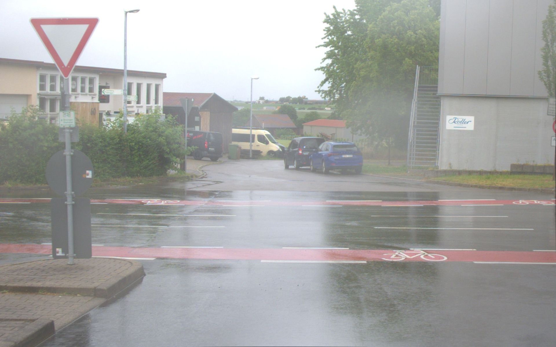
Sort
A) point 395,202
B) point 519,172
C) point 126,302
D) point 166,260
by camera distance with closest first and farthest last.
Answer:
1. point 126,302
2. point 166,260
3. point 395,202
4. point 519,172

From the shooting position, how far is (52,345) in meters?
7.93

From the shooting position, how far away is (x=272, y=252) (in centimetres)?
1567

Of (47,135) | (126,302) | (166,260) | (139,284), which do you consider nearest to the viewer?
(126,302)

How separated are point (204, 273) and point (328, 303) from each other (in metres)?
2.42

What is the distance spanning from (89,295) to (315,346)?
324 centimetres

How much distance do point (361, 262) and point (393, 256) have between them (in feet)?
3.29

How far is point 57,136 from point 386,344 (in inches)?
1014

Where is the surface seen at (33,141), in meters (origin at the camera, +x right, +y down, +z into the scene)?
(-7.85, -0.90, 32.07)

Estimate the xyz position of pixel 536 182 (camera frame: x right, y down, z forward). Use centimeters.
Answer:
(858, 39, 3271)

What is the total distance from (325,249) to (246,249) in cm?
128

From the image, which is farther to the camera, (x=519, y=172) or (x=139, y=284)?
(x=519, y=172)

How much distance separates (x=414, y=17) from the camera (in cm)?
7149

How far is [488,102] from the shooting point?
43.3 metres

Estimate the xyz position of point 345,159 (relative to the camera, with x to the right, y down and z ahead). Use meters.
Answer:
(3.13, -0.47, 44.60)

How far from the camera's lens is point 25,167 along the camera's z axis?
31.8 meters

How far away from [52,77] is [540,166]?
2814cm

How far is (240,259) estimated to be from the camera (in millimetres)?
14797

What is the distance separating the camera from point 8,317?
923 centimetres

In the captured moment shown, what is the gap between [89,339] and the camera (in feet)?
27.2

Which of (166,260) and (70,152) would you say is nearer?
(166,260)

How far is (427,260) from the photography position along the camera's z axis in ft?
48.2
